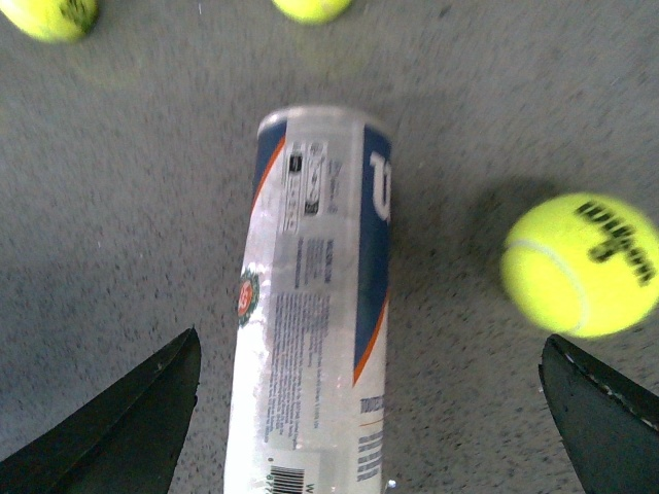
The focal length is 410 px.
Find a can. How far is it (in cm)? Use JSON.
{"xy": [307, 398], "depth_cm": 17.7}
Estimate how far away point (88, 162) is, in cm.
32.4
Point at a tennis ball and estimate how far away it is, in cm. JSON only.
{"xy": [580, 261], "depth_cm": 17.1}
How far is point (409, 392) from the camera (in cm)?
23.3
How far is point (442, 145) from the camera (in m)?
0.262
